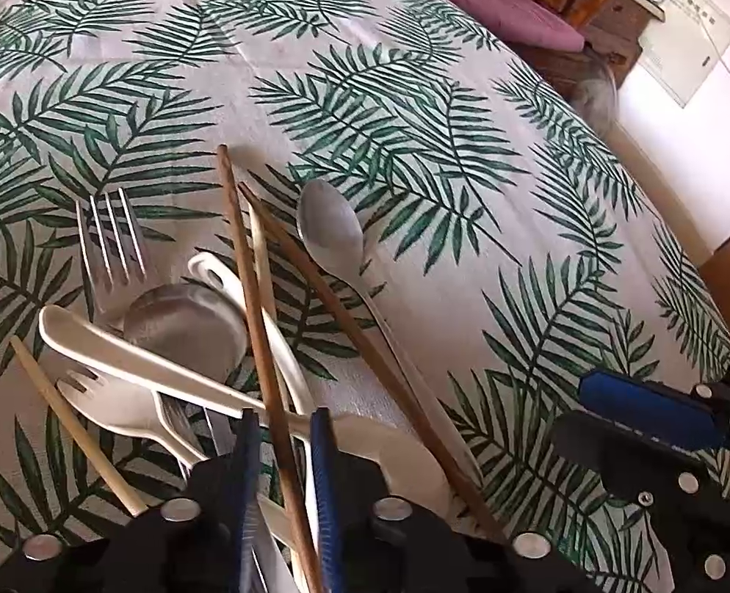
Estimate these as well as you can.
Q: What's the 3D distance the spot at x=230, y=89 to the spot at x=584, y=388 in cm? Roughly is fine.
A: 24 cm.
Q: Tell me the distance between the spot at x=380, y=519 and the spot at x=87, y=282. Answer in cm. Roughly is fine.
A: 15 cm.
Q: What depth would a depth sensor at the camera report for the spot at x=490, y=135 in cm? Roughly is fine.
A: 29 cm.
Q: Find the real distance, not the image one, between the spot at x=544, y=5 and the spot at x=490, y=135. Answer in cm. Roughly is fine.
A: 110 cm.
Q: For this photo, is the spot at x=584, y=388 or the spot at x=544, y=5 closer to the camera?
A: The spot at x=584, y=388.
Q: Find the depth of the spot at x=87, y=282. Answer in cm. Roughly is fine.
A: 15 cm.
